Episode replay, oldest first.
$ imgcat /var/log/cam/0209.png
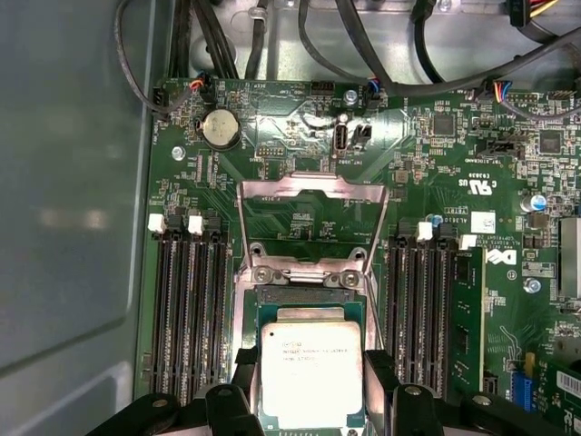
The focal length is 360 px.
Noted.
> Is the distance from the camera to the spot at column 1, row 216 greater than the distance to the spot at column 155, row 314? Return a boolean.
false
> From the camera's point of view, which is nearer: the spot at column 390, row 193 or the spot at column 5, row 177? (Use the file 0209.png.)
spot at column 5, row 177
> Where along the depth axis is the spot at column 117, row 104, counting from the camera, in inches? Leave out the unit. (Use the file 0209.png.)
6.7
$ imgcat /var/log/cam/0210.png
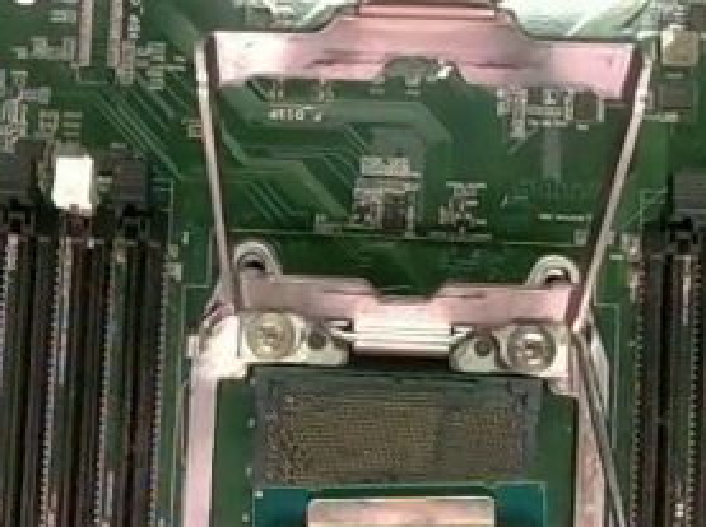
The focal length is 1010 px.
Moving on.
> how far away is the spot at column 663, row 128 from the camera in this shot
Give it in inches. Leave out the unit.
7.4
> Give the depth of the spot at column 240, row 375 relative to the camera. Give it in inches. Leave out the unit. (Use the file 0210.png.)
7.2
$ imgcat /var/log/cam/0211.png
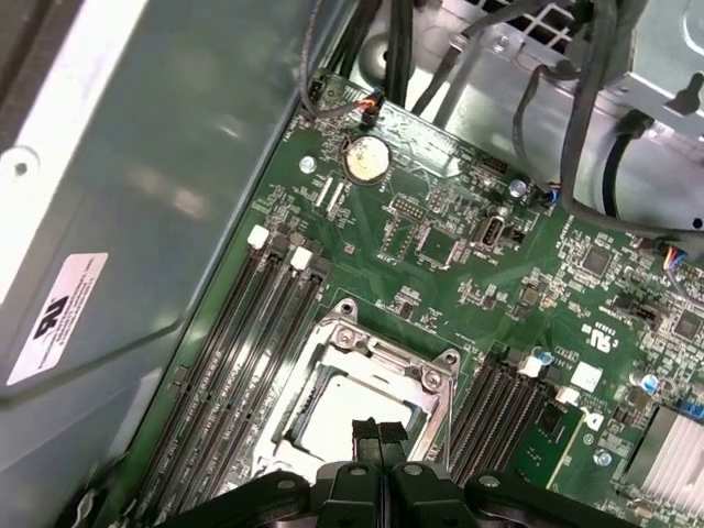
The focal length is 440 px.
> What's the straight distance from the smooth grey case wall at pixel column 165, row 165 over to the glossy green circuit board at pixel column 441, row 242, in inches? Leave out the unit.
5.3
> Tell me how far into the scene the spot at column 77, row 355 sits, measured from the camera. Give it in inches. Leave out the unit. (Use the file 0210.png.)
7.3
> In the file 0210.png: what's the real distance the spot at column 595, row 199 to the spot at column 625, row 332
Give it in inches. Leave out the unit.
1.0
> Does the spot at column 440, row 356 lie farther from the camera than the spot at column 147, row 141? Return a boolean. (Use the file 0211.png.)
true
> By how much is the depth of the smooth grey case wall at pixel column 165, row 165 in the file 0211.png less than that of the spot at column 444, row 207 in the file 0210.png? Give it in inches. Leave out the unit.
3.1
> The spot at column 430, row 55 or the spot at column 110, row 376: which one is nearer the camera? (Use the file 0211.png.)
spot at column 110, row 376
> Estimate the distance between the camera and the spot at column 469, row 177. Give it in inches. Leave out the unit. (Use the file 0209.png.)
7.7
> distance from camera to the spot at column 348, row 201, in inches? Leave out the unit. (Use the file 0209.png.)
7.7
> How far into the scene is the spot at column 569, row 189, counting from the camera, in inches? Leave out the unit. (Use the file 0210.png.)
7.3
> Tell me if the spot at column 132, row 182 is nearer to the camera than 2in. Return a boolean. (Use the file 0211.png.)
false
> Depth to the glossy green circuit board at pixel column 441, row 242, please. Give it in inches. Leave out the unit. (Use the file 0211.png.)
8.2
